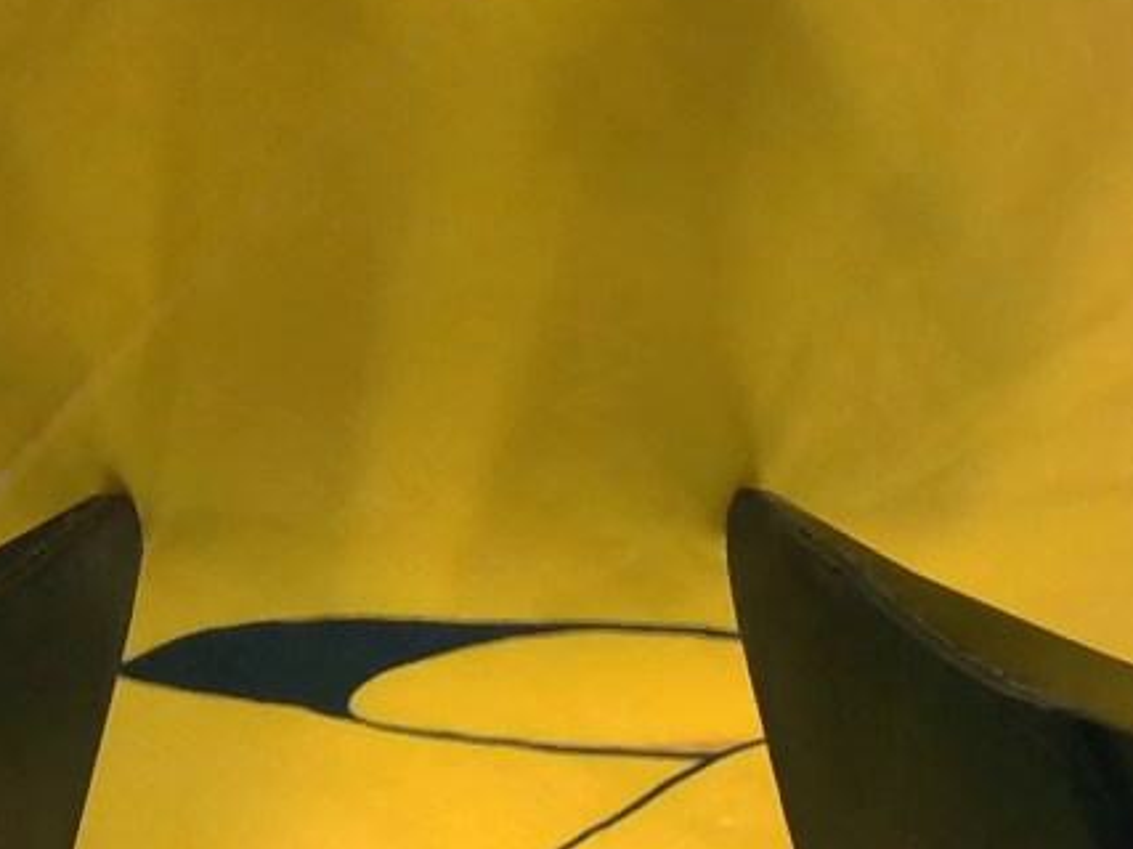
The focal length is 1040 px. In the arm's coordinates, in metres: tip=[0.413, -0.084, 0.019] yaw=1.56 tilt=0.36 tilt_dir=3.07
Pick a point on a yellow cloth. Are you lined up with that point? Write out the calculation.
Yellow cloth: pixel (441, 165)
Going straight down, the gripper lands at: (428, 519)
Gap right in the picture ≈ 0.002 m
Gap up in the picture ≈ 0.054 m
Picture right, in the arm's axes = (cos(yaw), sin(yaw)) = (cos(1.56), sin(1.56)) = (0.011, 1.000)
Picture up, in the arm's axes = (-sin(yaw), cos(yaw)) = (-1.000, 0.011)
Move = gap right · picture right + gap up · picture up = 0.002 · (0.011, 1.000) + 0.054 · (-1.000, 0.011) = (-0.054, 0.003) m
Goal = tip + move = (0.413, -0.084) + (-0.054, 0.003) = (0.359, -0.081) m
Distance to move = √((-0.054)² + 0.003²) = 0.054 m
Lined up (within 0.02 m)? 0.054 ≥ 0.02, so no
